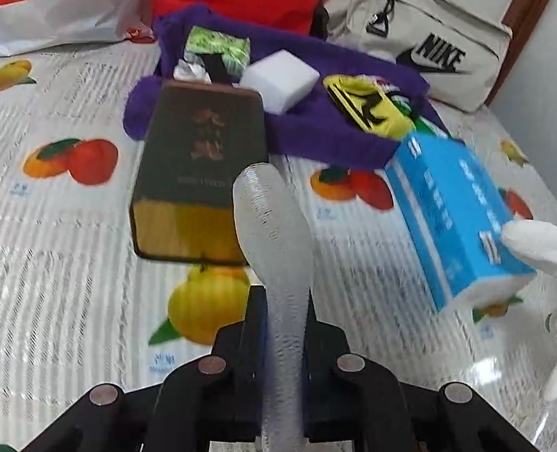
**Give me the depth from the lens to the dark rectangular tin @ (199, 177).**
approximately 185 mm

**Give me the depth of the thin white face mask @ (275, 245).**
approximately 102 mm

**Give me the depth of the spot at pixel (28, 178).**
approximately 220 mm

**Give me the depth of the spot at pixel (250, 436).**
approximately 66 mm

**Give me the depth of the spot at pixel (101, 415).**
approximately 60 mm

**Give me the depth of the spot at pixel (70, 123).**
approximately 264 mm

